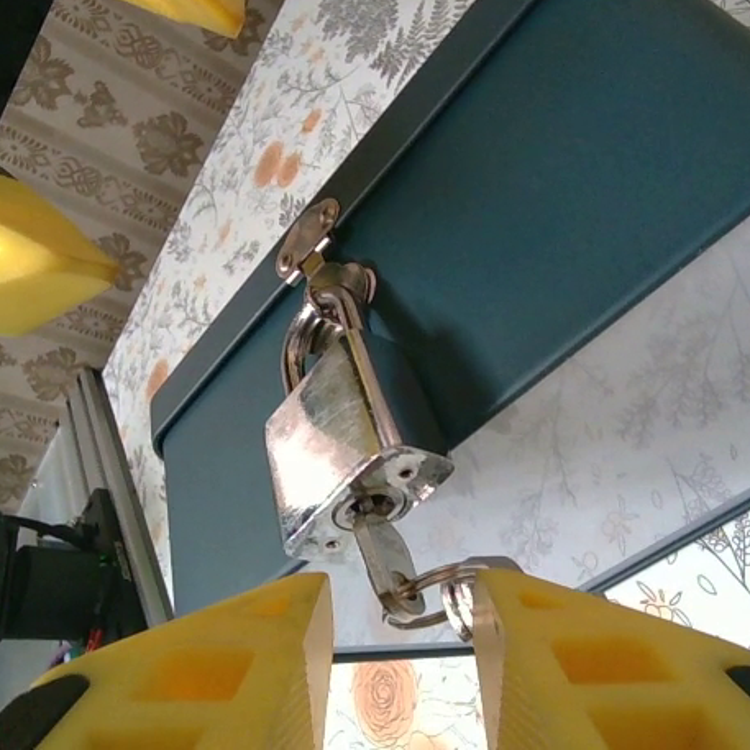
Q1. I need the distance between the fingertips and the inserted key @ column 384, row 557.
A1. 0.007 m

